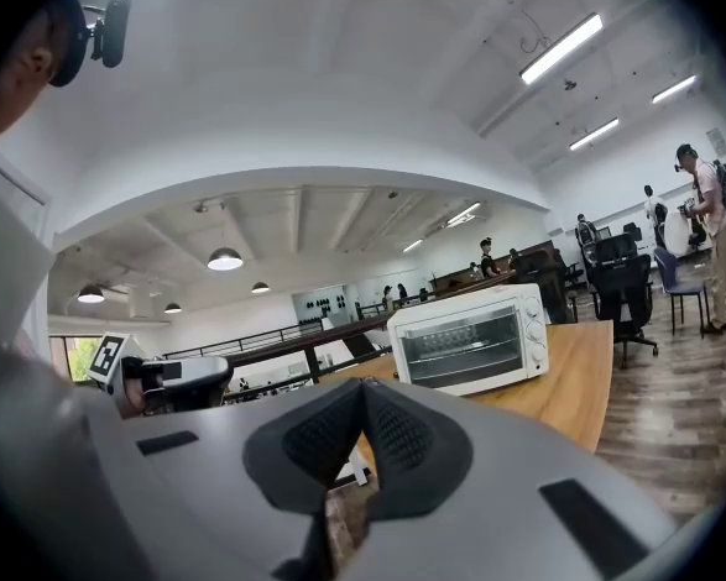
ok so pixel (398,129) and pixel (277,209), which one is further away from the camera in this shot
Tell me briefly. Probably pixel (277,209).
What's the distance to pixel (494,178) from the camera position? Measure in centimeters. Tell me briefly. About 213 centimetres from the camera.
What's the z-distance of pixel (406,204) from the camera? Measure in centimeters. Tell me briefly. I'd say 438 centimetres.
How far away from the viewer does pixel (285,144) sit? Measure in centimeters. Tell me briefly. Roughly 111 centimetres.
